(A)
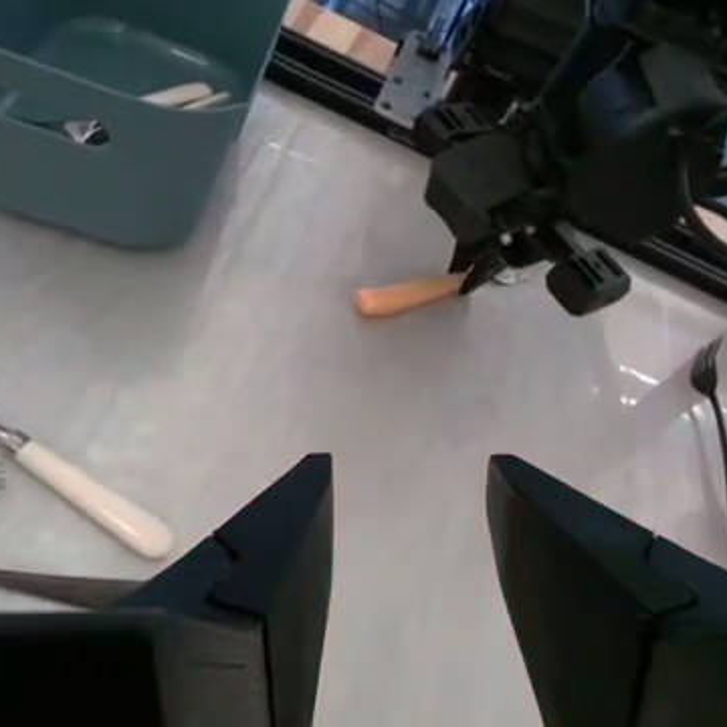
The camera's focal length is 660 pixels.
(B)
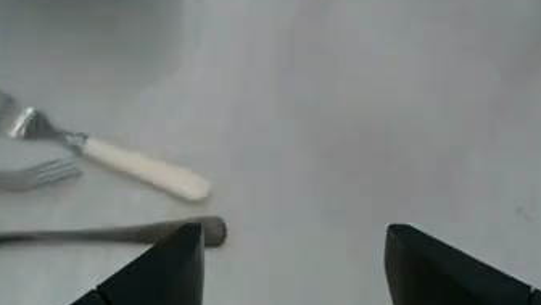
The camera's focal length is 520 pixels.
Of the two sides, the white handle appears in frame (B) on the left.
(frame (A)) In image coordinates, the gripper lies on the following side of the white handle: right.
